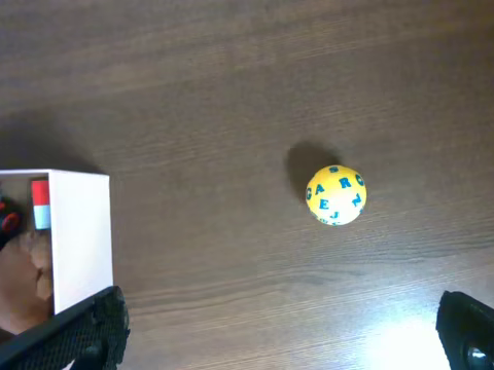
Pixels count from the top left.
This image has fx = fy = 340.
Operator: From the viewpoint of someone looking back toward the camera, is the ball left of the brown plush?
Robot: Yes
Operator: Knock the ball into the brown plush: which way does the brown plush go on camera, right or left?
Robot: Left
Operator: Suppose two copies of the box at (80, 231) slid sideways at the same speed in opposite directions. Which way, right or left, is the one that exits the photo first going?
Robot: Left
